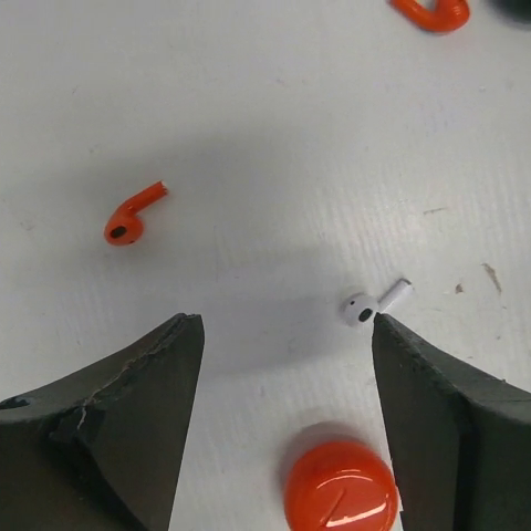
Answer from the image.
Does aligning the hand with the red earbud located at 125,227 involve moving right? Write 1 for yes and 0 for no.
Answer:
0
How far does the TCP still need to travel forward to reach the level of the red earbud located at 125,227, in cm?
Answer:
Roughly 3.7 cm ahead of the tips.
